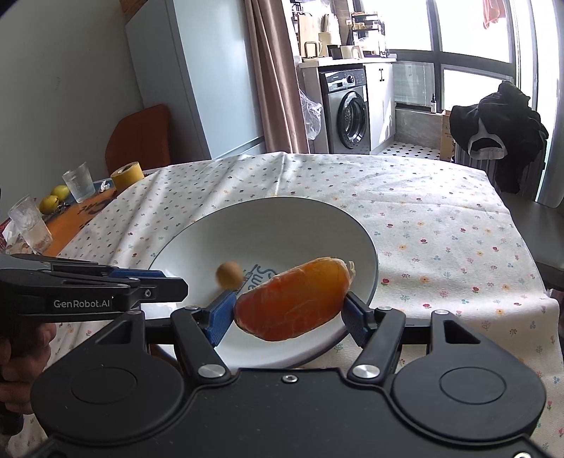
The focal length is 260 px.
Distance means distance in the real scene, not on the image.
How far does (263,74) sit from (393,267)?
3.811 ft

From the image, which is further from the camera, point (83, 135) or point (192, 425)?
point (83, 135)

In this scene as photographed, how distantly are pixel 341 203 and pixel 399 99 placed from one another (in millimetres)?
2712

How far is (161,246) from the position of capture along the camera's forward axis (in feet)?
1.056

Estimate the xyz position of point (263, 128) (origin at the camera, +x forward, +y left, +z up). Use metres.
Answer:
(1.217, 0.126, 0.512)

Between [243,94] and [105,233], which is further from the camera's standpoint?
[243,94]

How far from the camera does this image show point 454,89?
1927mm

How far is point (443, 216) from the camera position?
27.9cm

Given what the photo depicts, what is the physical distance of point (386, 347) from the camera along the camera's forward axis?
67 mm

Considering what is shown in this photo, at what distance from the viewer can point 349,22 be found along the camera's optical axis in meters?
2.021

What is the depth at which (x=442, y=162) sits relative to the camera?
16.09 inches

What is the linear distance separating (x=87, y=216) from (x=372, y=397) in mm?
664

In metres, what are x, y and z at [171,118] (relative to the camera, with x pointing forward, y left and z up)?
(1.041, 0.540, 0.522)

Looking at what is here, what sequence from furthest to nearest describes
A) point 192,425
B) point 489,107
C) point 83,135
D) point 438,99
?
point 438,99
point 83,135
point 489,107
point 192,425

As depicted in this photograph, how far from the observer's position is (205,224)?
0.934ft

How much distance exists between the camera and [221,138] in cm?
105.7

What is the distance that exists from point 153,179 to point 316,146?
4.009 feet

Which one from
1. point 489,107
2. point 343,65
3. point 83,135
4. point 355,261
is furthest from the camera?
point 343,65

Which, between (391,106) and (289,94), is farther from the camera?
(391,106)

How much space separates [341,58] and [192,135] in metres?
1.293

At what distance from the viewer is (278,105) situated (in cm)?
115.6

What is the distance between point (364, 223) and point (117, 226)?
0.405 m

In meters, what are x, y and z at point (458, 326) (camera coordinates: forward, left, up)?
(0.072, -0.058, -0.032)
